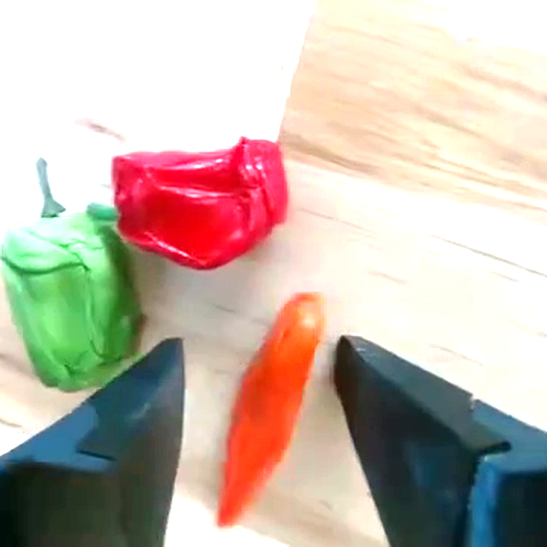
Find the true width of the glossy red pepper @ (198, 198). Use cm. 2.2 cm
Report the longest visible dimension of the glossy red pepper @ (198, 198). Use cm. 3.2 cm
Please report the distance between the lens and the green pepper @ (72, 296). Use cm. 10.1 cm
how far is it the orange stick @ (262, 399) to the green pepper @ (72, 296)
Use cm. 4.5 cm
